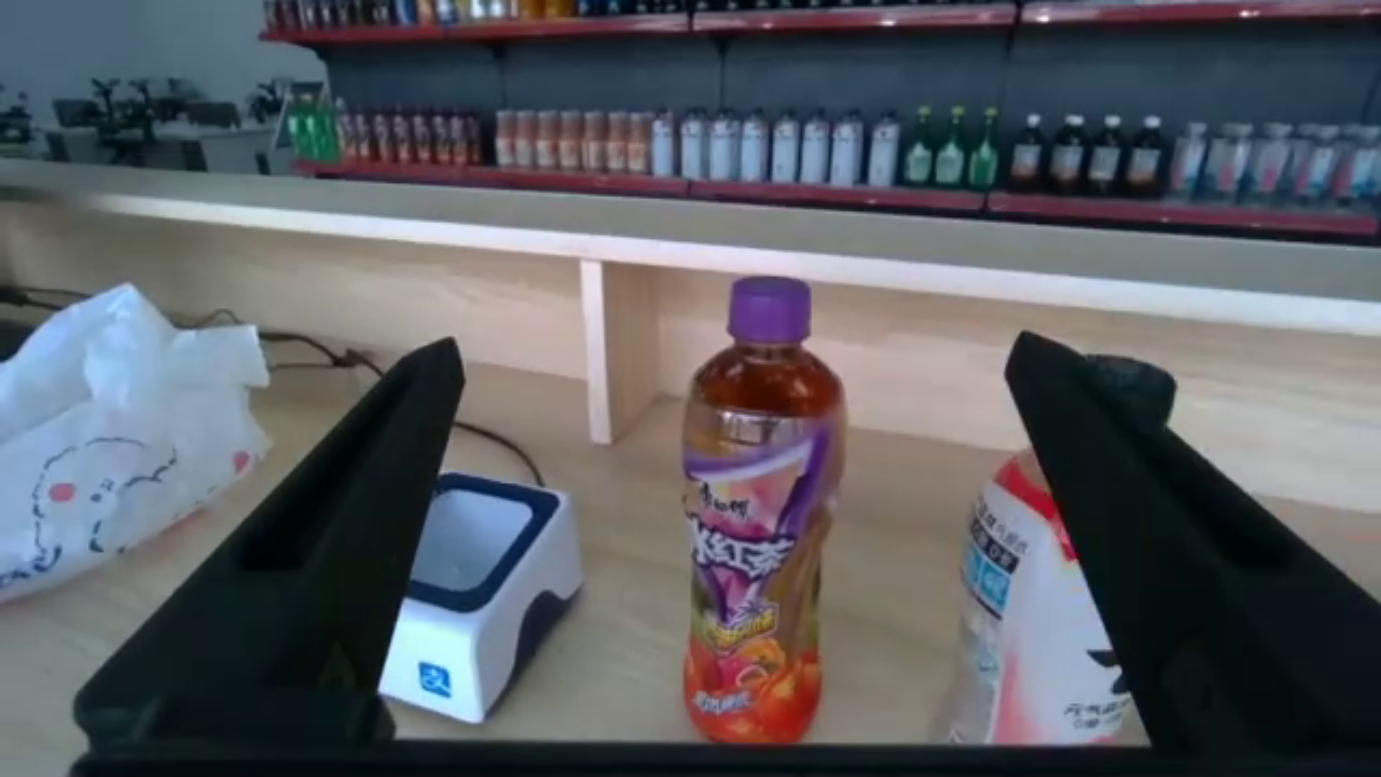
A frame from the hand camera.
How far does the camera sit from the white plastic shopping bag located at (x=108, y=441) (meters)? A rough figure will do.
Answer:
It's about 0.45 meters away.
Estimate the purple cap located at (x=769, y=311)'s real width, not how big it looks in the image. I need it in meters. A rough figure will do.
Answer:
Just about 0.03 meters.
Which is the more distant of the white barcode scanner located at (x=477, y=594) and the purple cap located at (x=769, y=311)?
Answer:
The white barcode scanner is more distant.
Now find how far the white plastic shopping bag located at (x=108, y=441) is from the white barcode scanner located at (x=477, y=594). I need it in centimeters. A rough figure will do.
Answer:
Somewhere around 29 centimeters.
